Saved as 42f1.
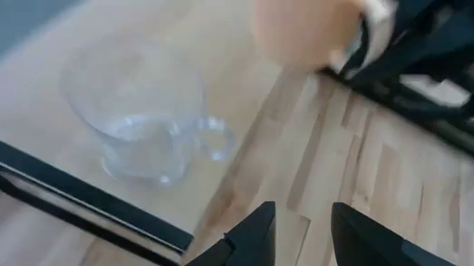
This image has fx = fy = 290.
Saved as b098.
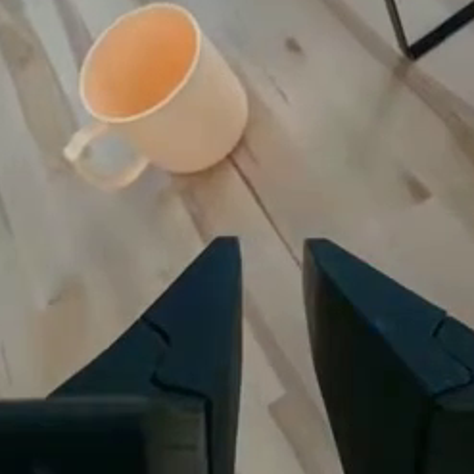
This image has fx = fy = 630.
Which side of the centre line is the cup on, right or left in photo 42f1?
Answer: Left.
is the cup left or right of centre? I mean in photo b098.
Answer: Left.
